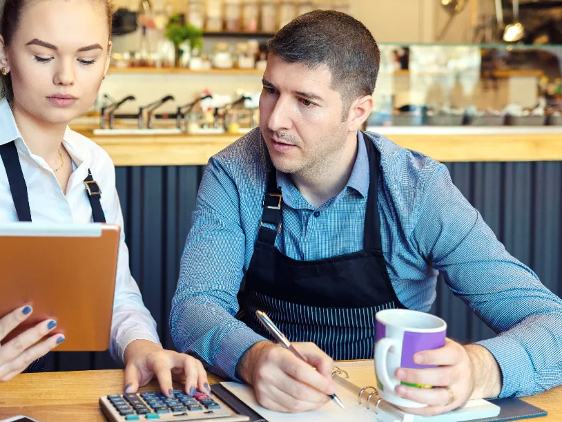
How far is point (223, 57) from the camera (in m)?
6.305
